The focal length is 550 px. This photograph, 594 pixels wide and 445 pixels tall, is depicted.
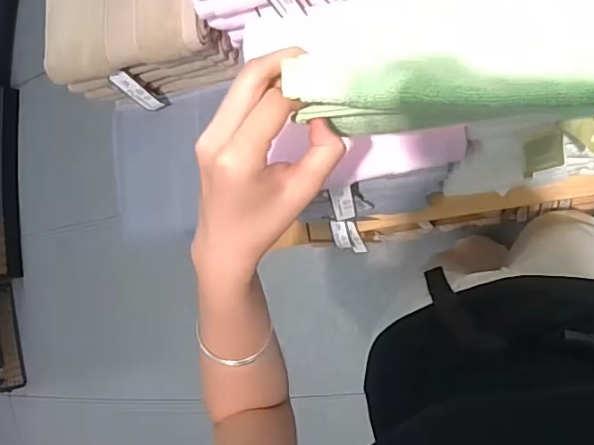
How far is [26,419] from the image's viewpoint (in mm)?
1978

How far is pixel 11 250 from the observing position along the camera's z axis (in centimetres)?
191.9

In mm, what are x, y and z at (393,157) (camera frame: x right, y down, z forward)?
(87, -60, 497)

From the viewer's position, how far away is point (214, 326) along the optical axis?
0.375 m

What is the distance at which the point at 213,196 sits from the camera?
29.7 centimetres

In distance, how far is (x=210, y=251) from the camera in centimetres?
32.5

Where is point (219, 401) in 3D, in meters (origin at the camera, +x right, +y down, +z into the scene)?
(-0.066, 0.142, 0.424)

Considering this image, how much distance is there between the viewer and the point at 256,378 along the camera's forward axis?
0.424 metres

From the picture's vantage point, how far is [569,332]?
0.413 meters

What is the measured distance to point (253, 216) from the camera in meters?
0.299

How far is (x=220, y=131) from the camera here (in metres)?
0.283
